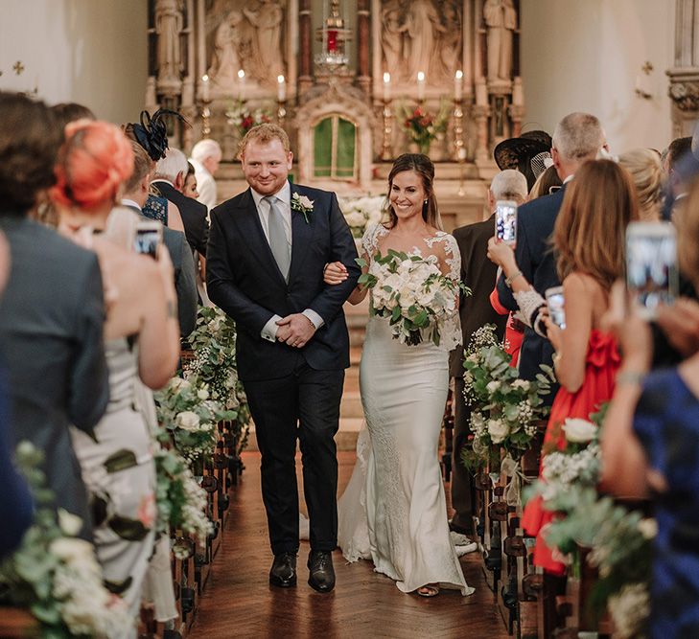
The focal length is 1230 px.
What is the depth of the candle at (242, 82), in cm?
1459.4
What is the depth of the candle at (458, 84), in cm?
1412.5
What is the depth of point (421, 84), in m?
14.164
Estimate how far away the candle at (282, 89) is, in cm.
1410.2
